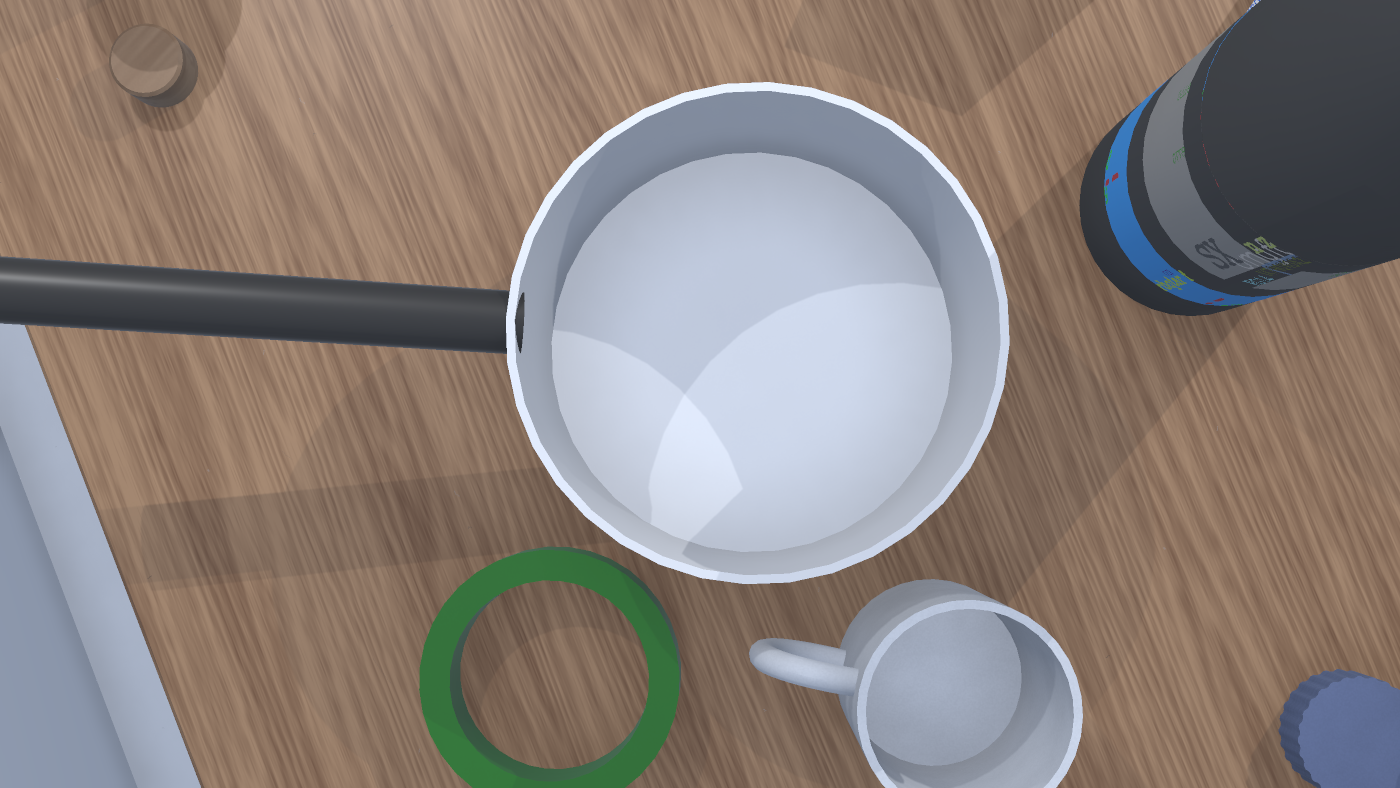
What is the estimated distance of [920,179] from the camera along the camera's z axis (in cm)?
54.3

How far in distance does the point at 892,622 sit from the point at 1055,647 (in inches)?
2.16

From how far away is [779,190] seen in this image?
611 millimetres

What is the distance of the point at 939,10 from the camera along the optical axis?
0.617 metres

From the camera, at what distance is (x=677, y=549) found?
0.555 metres

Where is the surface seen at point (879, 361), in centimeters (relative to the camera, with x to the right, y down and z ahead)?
(7.1, -1.3, 60.7)

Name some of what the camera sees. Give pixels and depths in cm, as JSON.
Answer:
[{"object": "pot", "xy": [684, 329], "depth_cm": 60.9}]

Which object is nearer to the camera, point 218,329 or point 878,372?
point 218,329

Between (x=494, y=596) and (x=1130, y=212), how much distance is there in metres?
0.274

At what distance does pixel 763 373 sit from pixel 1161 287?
0.154m

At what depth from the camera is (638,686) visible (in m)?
0.606

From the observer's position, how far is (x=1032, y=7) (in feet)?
2.024

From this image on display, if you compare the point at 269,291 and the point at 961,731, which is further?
the point at 961,731

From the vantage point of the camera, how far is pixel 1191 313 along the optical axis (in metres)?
0.602

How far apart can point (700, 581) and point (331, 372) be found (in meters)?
0.169

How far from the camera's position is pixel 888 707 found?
60.1cm

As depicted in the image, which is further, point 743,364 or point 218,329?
point 743,364

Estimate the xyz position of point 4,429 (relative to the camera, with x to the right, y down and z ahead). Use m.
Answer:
(-0.605, 0.031, 1.334)
